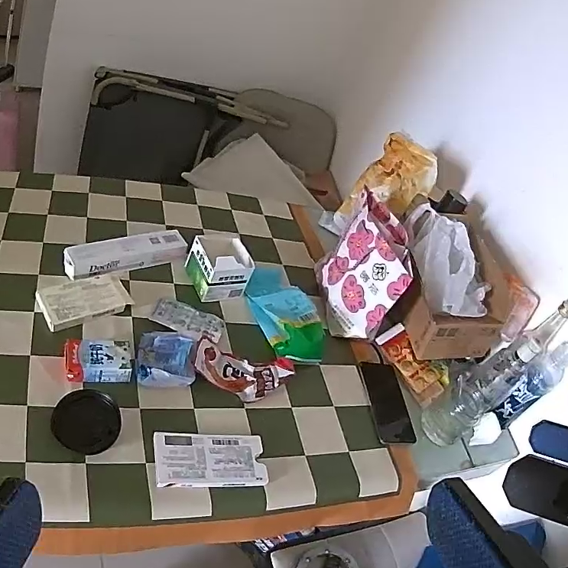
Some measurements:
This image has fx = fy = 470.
Taking the red crumpled wrapper at column 244, row 372 as reference, the flat leaflet box at column 81, row 303 appears on the left side in the photo.
The displacement taking the flat leaflet box at column 81, row 303 to the black round lid at column 85, row 422, expressed in the camera's left/right, up/down and forward/back, is 0.041 m to the right, 0.155 m down and 0.113 m back.
Sliding the long Doctor box at column 125, row 258 over to the red crumpled wrapper at column 244, row 372 would move it in the image in this vertical direction: down.
To reach the horizontal middle of the picture, the small milk carton at column 96, row 361 must slide right.
Measured against the green-blue pouch, the crumpled blue wrapper at column 163, row 359 falls to the left in the image.
For the open white-green box at column 221, row 267 to get to the flat leaflet box at column 81, row 303, it must be dragged across the image to the left.
